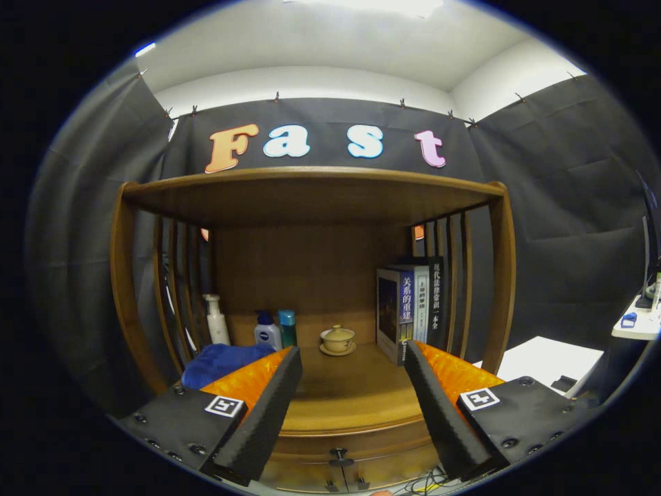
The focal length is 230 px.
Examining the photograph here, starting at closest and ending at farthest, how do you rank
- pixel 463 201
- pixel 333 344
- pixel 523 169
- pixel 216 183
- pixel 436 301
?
1. pixel 216 183
2. pixel 463 201
3. pixel 436 301
4. pixel 333 344
5. pixel 523 169

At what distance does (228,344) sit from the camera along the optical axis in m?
0.47

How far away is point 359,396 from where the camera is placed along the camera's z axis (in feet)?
1.04

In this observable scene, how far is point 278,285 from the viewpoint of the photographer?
0.58m

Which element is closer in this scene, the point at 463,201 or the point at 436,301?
the point at 463,201

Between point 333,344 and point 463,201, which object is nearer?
point 463,201

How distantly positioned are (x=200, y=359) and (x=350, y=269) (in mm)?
451

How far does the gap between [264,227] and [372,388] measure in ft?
1.66

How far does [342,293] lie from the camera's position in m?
0.59

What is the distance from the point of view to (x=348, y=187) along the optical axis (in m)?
0.29

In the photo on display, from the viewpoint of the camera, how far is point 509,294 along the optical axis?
24.9 cm

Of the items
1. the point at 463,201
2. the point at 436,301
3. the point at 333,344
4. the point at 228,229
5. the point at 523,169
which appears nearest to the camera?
the point at 463,201

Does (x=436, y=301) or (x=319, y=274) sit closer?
(x=436, y=301)

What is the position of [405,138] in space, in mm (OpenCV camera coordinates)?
(410, -728, 1105)

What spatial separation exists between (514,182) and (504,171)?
11.9 cm

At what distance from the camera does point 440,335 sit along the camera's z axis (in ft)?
1.38

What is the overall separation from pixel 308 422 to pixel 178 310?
323 millimetres

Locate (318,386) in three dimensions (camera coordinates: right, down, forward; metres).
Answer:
(-0.031, 0.308, 0.364)

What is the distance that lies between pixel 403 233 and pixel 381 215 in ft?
0.58

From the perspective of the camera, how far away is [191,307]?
0.41 m

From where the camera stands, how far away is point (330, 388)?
354 mm

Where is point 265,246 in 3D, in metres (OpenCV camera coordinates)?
(-0.174, -0.006, 0.585)

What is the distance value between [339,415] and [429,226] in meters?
0.50
